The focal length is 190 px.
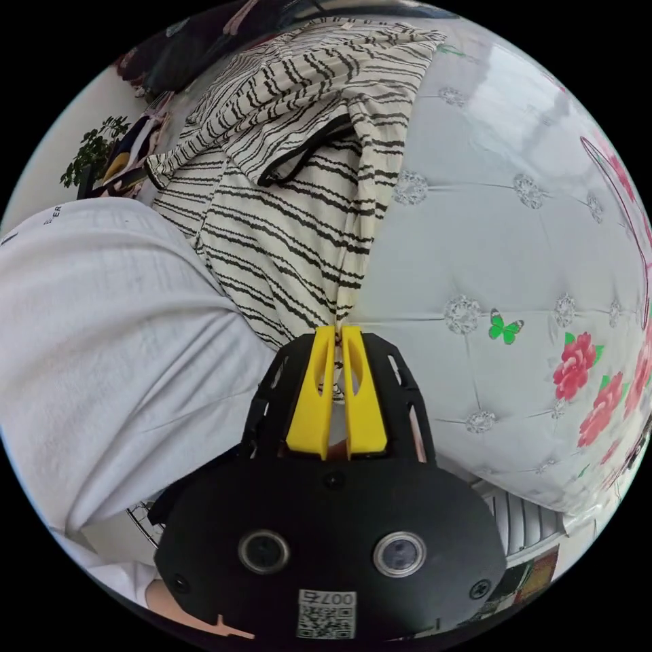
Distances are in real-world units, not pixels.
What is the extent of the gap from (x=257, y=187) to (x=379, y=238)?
149 mm

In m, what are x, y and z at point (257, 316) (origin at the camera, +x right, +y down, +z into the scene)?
(-0.083, -0.019, 0.217)

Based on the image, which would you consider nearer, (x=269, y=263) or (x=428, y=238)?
(x=428, y=238)

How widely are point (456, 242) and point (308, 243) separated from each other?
0.129m

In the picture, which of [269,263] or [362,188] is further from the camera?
[269,263]

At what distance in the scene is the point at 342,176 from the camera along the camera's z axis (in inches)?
5.32

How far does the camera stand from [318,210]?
5.99 inches

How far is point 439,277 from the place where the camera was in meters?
0.137

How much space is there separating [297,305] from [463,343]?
0.156m

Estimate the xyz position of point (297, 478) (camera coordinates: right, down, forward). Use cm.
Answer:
(-0.8, 4.1, 4.4)

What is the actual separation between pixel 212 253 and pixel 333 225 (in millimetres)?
176

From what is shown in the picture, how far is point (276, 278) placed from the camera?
0.183m

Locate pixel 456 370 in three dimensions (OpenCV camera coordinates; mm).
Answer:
(117, 35, 149)

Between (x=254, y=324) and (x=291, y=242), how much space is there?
110 mm

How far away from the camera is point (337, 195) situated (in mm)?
142

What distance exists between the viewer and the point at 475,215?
0.110 m

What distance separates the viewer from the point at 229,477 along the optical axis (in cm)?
4.3

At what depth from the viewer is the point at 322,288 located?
0.171m

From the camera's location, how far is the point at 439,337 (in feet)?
0.487

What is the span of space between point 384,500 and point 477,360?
157 mm

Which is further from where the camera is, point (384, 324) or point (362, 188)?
point (384, 324)
